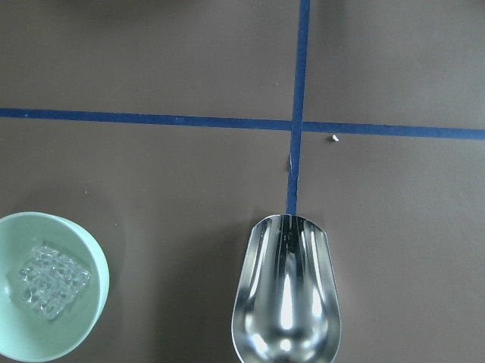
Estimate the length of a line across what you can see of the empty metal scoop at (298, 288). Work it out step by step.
Physical size ≈ 9.3 cm
Endpoints: (237, 288), (336, 288)
Size in the image = 336 − 237 = 99 px
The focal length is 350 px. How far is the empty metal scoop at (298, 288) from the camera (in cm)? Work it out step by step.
Distance = focal length × physical size / size in the image = 350 × 9.3 / 99 = 32.9 cm
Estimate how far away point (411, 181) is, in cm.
34.1
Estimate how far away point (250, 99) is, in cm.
35.6
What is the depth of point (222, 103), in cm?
35.8
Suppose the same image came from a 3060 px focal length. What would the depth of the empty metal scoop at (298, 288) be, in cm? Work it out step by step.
Distance = focal length × physical size / size in the image = 3060 × 9.3 / 99 = 287.5 cm
